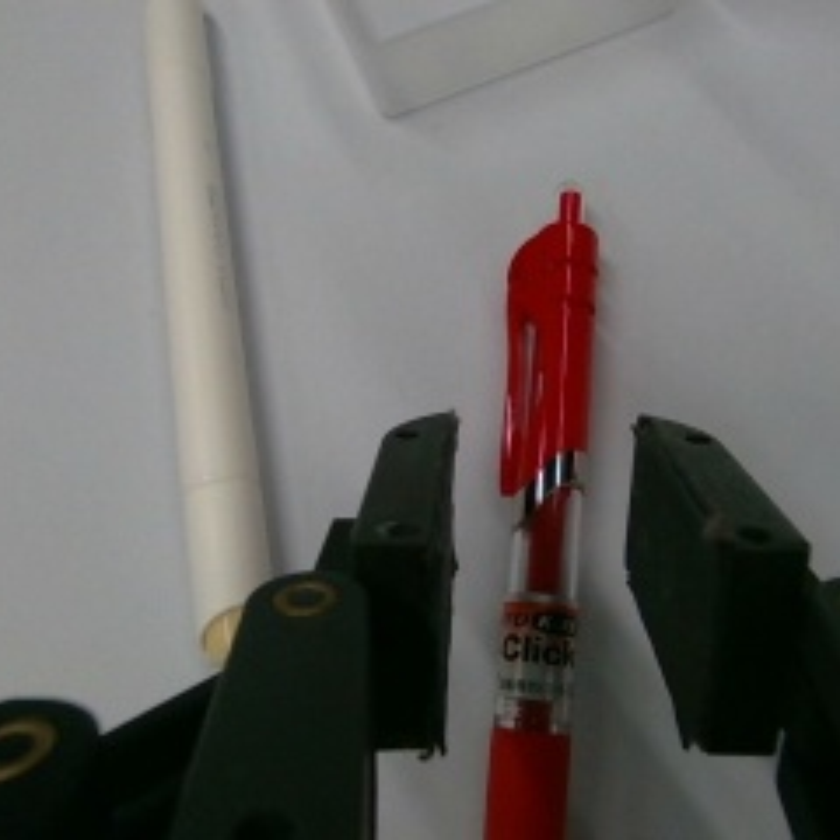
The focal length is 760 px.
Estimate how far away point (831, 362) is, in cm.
13.4
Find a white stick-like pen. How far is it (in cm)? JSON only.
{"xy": [204, 295], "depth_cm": 13.8}
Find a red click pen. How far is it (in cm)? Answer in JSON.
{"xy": [551, 316], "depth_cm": 13.0}
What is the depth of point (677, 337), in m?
0.138
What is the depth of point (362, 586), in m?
0.072
